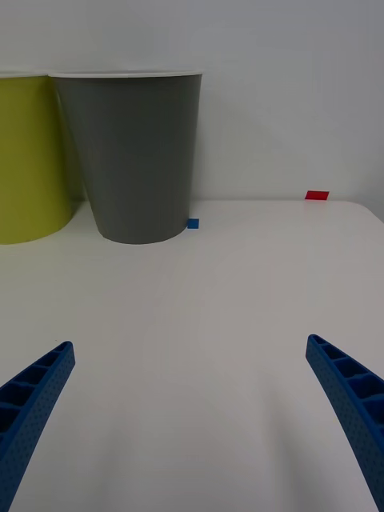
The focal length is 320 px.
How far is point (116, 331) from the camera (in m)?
0.326
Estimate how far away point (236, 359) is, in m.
0.294
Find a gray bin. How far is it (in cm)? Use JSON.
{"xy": [135, 152], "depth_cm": 39.8}
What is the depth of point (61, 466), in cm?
21.6
